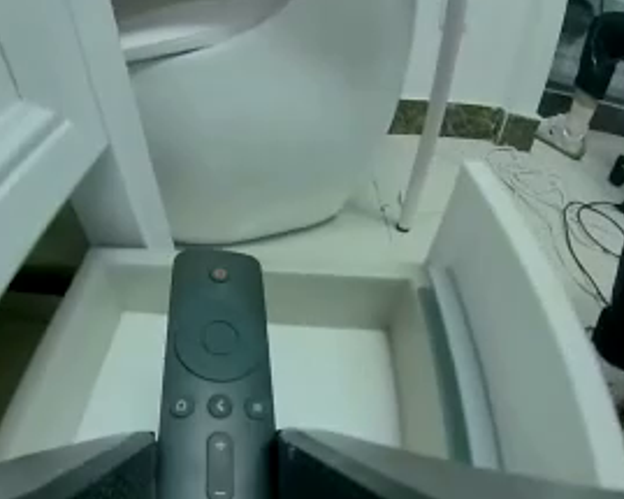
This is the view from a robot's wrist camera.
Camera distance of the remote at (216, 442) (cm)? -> Estimated at 10.6 cm.
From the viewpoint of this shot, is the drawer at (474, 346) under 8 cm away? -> no
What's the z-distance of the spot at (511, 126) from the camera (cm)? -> It's about 96.4 cm away.
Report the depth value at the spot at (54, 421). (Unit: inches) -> The depth is 6.1 in.
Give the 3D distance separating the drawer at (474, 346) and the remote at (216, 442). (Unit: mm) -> Somewhere around 129 mm.
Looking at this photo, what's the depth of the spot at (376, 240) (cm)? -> Roughly 72.4 cm from the viewpoint.
